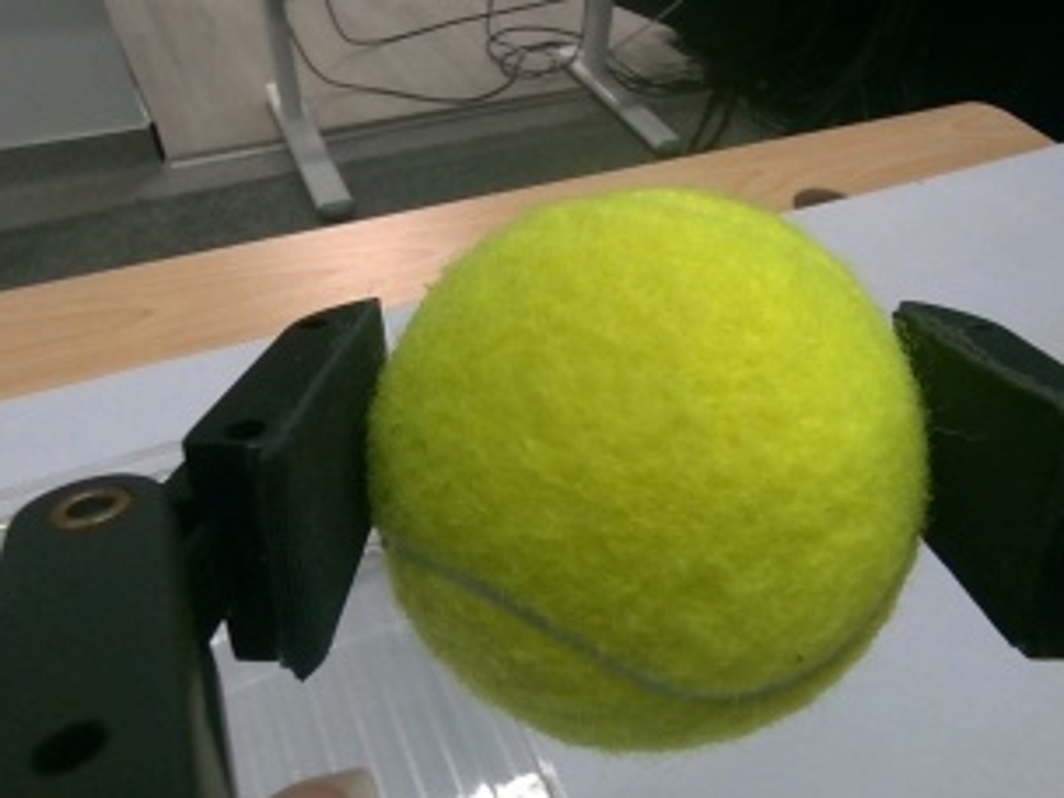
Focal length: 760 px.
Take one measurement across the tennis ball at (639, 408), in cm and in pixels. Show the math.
True size ≈ 5.2 cm
Edge pixels: (613, 193), (682, 745)
Apparent size = √((682 - 613)² + (745 - 193)²) = 556 px
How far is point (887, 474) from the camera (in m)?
0.07
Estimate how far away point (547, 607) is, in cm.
6.3
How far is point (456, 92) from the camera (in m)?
1.93
